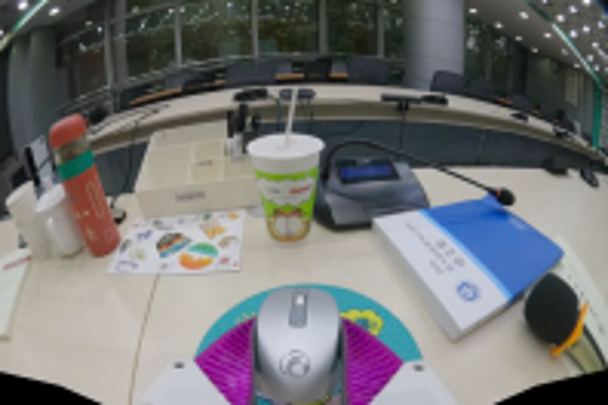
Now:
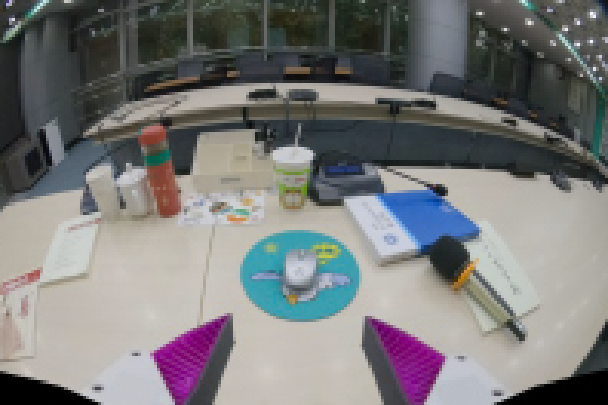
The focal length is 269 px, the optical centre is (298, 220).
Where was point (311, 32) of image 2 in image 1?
[302, 42]
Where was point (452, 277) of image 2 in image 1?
[558, 339]
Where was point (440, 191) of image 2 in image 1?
[506, 199]
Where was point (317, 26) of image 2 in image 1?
[308, 36]
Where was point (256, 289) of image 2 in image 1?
out of view
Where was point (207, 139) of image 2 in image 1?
[163, 139]
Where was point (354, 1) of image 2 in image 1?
[345, 7]
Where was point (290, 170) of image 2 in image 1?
[280, 173]
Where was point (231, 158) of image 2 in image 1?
[194, 162]
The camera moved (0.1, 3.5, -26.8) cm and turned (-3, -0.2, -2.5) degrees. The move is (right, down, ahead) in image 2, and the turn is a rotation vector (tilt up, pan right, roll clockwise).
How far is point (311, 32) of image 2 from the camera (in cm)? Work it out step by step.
In image 1: (302, 42)
Lens distortion: too large to triangulate
Depth by eye ≈ 426.1 cm
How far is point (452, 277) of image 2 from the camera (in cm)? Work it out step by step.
In image 1: (558, 339)
Lens distortion: too large to triangulate
Depth by eye ≈ 43.3 cm
